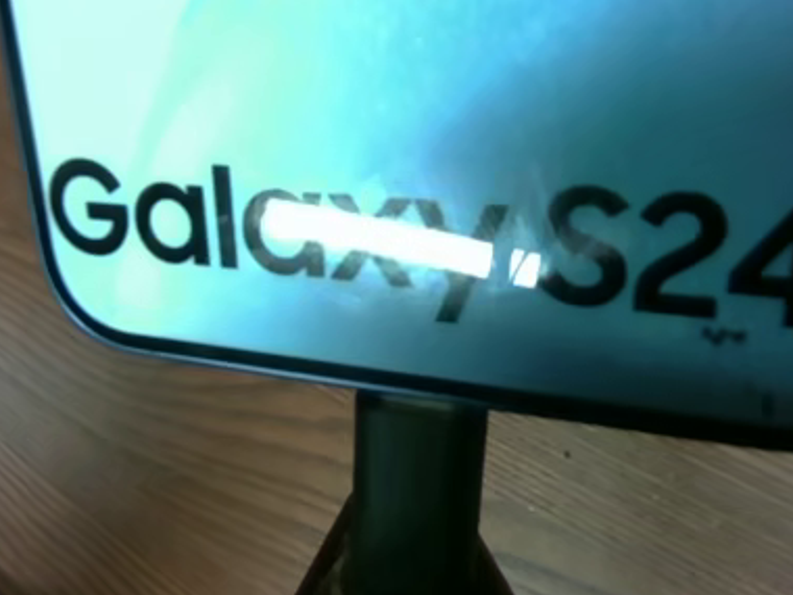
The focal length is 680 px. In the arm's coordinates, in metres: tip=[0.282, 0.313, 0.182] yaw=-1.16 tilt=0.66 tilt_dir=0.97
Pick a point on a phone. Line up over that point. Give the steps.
Phone: pixel (556, 161)
Spot straight below the gripper: (605, 420)
Offset right in the image ≈ 0.029 m, ignoring height (the point only appears left of the landing spot because of the viewpoint)
Offset up in the image ≈ 0.037 m
Image right, in the arm's axes = (cos(yaw), sin(yaw)) = (cos(-1.16), sin(-1.16)) = (0.399, -0.917)
Image up, in the arm's axes = (-sin(yaw), cos(yaw)) = (0.917, 0.399)
Move = offset right * image right + offset up * image up = 0.029 * (0.399, -0.917) + 0.037 * (0.917, 0.399) = (0.045, -0.012) m
Target = tip + move = (0.282, 0.313) + (0.045, -0.012) = (0.327, 0.301) m
Length of the move = sqrt(0.045^2 + (-0.012)^2) = 0.047 m
Lined up before moving (within 0.02 m)? 0.047 >= 0.02, so no
